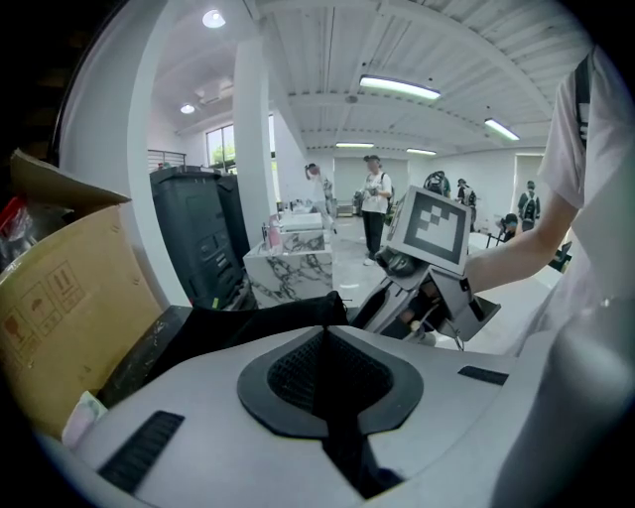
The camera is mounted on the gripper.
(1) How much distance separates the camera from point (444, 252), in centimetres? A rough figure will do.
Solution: 10 centimetres
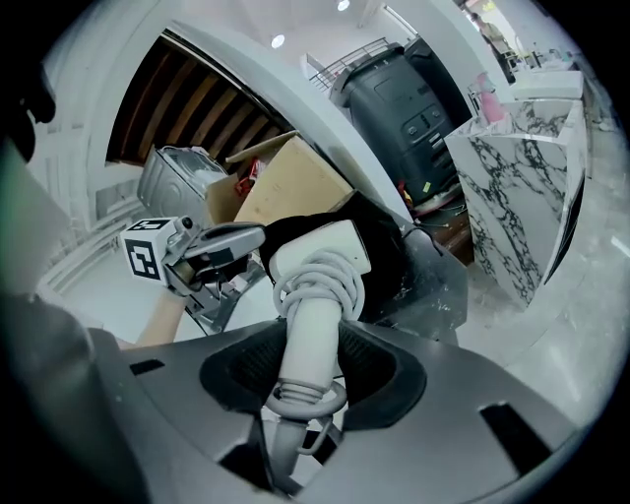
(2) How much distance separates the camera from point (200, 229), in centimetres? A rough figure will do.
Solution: 20 centimetres
